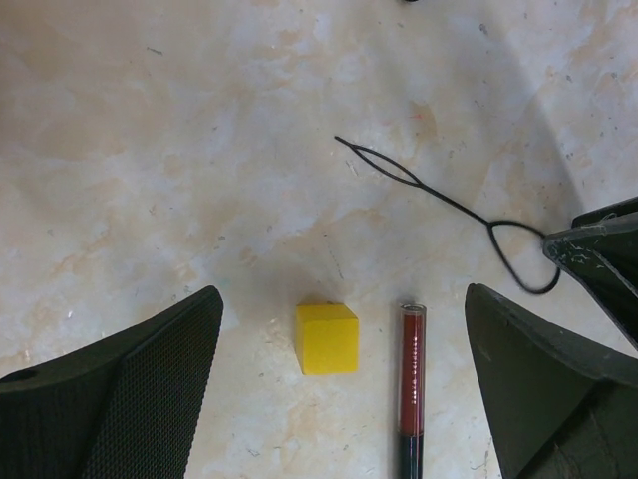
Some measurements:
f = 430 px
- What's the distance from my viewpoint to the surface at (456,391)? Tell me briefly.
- 23.2 centimetres from the camera.
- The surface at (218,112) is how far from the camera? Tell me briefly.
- Estimated at 19.5 centimetres.
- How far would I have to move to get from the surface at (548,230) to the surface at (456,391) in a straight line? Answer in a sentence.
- I get 10.3 centimetres.
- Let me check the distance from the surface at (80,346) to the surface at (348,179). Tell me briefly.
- Somewhere around 14.3 centimetres.
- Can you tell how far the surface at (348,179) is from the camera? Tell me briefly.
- Estimated at 20.9 centimetres.
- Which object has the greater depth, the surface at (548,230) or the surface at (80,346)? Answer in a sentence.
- That would be the surface at (548,230).
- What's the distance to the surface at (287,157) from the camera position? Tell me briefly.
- About 20.2 centimetres.
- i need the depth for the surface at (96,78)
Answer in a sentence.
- The surface at (96,78) sits about 18.5 centimetres away.
